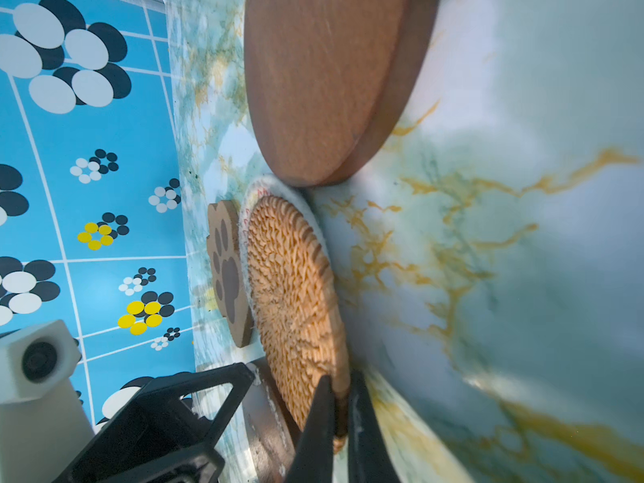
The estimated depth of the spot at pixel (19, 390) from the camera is 14.2 cm.
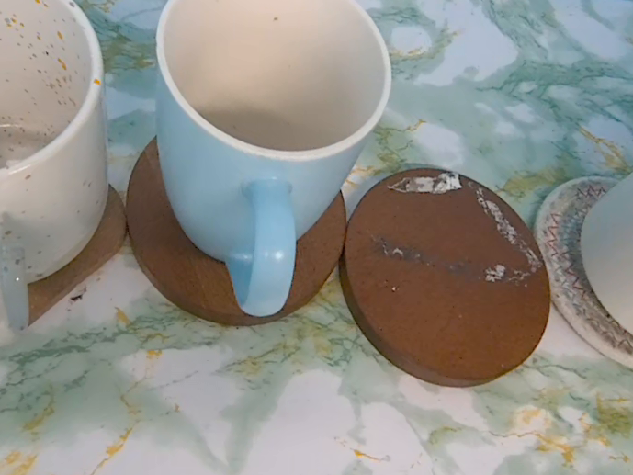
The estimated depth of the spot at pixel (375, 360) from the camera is 29.8 cm.
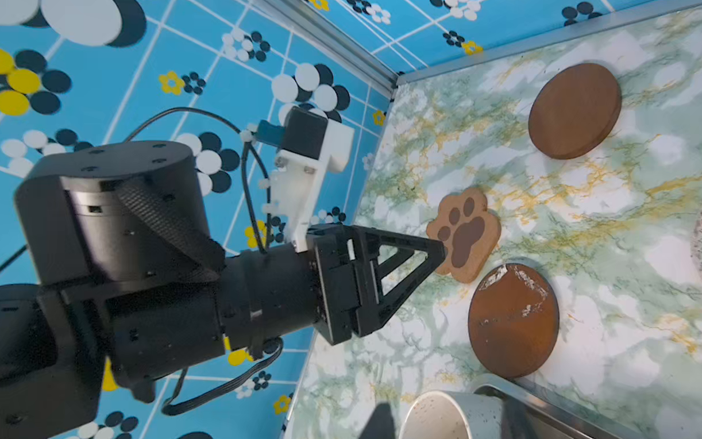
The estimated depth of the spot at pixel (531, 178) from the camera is 42.0 cm.
